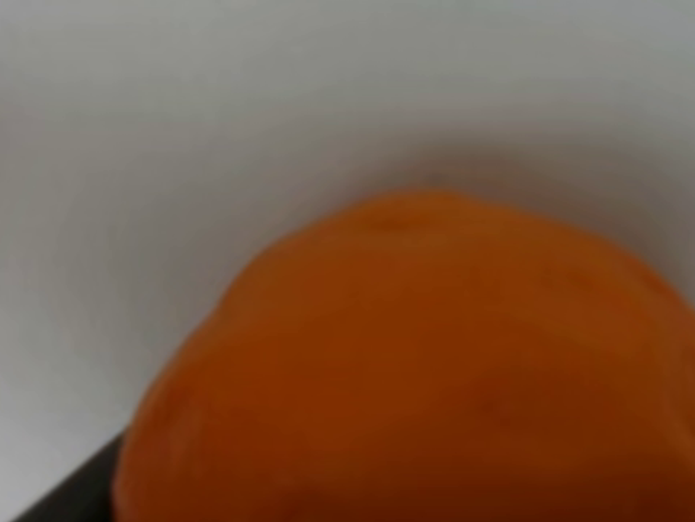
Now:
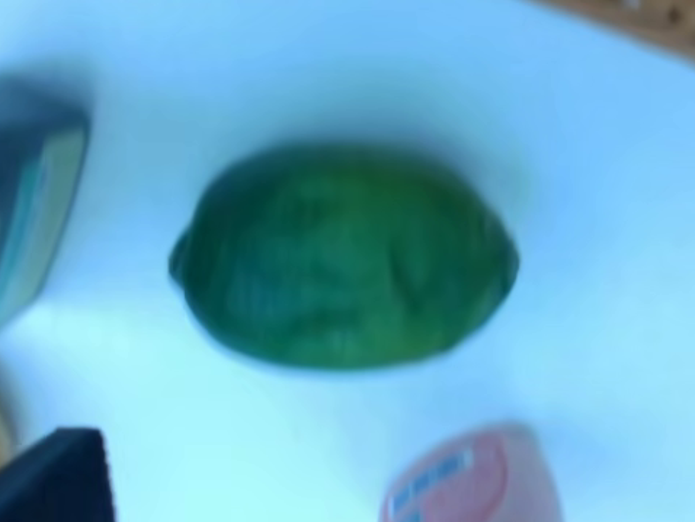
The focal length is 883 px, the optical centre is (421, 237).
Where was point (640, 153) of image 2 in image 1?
out of view
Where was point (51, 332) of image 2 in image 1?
out of view
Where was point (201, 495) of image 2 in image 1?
out of view
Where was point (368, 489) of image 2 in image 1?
out of view
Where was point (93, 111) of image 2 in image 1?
out of view
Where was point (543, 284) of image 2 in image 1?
out of view
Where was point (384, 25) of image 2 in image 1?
out of view
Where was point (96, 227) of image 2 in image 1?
out of view
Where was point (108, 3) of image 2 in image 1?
out of view
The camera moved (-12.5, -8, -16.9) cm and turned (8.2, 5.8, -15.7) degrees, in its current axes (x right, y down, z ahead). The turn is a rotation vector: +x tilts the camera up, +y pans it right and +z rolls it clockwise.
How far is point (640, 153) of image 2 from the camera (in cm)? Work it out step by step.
Match in image 1: out of view, so can't triangulate
Depth ≈ 26.2 cm
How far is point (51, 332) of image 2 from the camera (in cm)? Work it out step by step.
Match in image 1: out of view, so can't triangulate
Depth ≈ 26.0 cm
